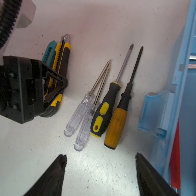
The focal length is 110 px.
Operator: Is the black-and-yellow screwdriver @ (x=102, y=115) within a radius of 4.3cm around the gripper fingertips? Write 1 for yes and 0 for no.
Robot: 0
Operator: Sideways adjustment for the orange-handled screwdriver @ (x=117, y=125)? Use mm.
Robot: right 29mm
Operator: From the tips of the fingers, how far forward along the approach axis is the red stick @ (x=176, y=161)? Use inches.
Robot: approx. 1.1in
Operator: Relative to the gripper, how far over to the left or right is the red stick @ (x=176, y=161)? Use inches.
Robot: right 4.0in
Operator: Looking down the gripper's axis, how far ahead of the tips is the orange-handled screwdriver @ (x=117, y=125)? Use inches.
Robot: approx. 2.4in
